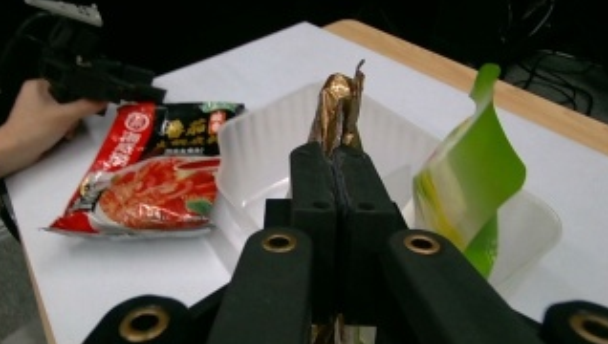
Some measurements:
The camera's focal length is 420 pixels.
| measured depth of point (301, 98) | 38 cm. |
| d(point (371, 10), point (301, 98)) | 138 cm. |
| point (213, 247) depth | 37 cm. |
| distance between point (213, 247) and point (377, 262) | 30 cm. |
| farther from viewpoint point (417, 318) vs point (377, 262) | Point (377, 262). |
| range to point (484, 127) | 19 cm. |
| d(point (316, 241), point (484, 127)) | 14 cm. |
